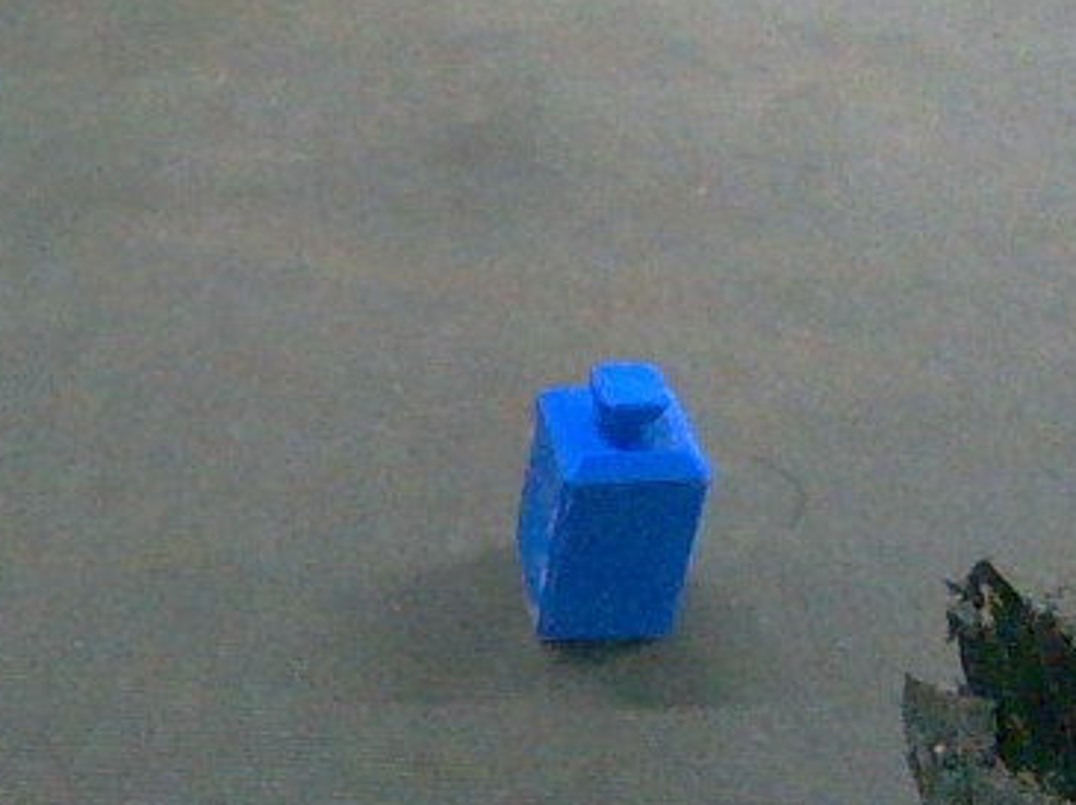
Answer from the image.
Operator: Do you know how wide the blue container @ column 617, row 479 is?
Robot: ~0.060 m
